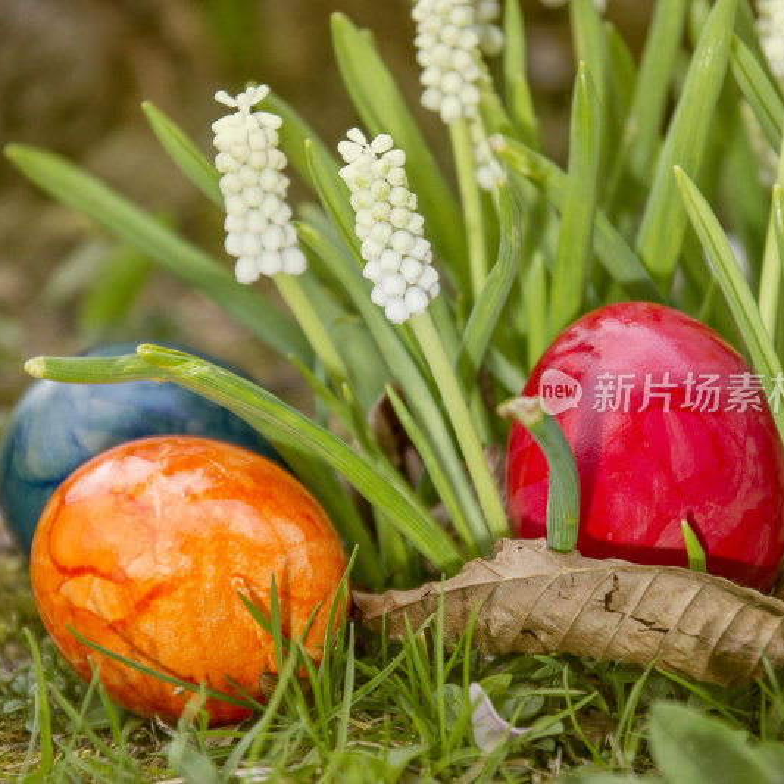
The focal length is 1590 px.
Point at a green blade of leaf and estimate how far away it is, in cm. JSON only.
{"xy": [265, 422], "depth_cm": 25.2}
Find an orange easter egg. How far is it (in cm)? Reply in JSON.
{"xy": [181, 568], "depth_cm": 23.6}
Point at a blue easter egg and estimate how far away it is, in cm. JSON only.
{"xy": [91, 431], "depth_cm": 27.7}
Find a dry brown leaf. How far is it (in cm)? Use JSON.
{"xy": [602, 611], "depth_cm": 23.1}
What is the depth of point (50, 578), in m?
0.244
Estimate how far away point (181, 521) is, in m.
0.239
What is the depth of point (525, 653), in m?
0.245
